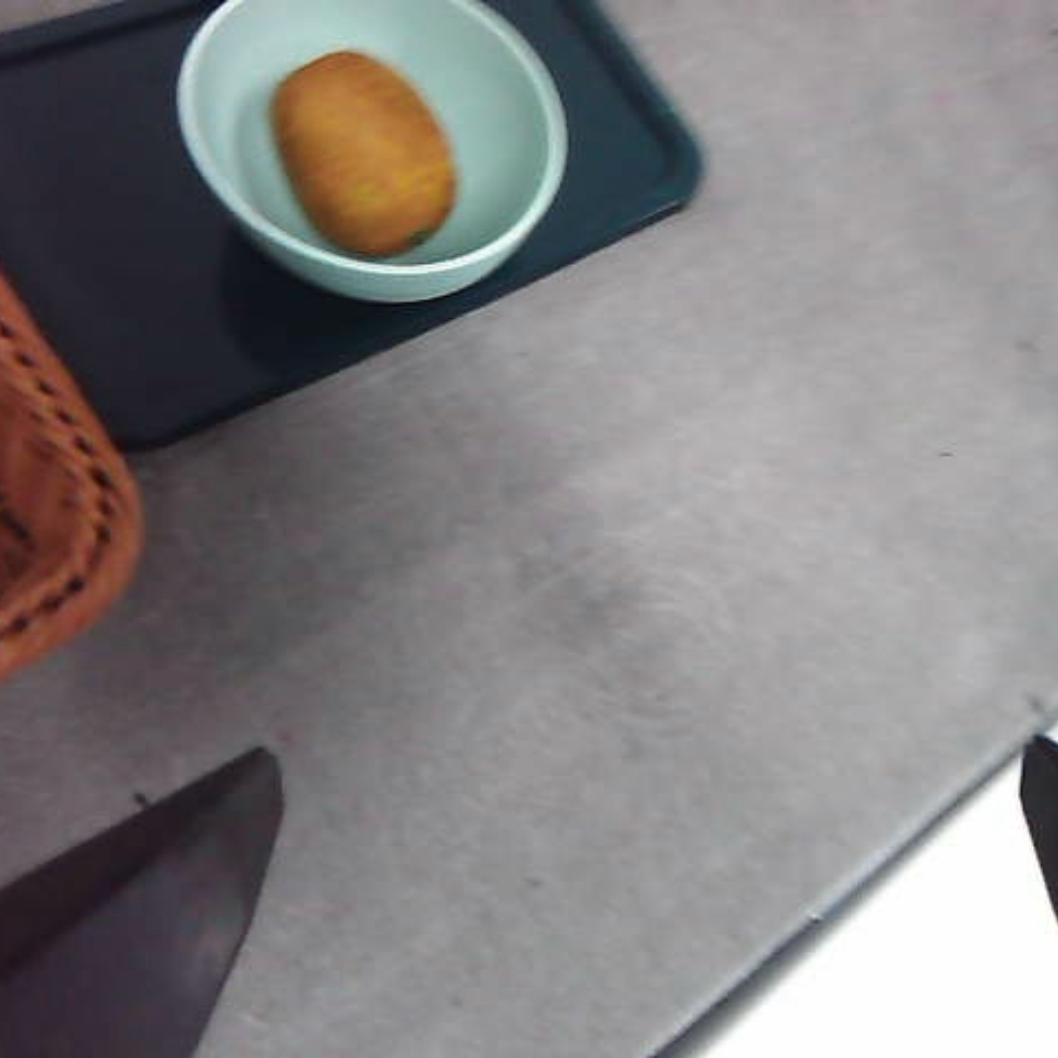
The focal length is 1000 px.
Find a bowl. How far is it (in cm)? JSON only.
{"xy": [510, 113], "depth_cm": 36.8}
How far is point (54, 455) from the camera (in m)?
0.266
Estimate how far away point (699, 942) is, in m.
0.335
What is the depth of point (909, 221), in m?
0.457
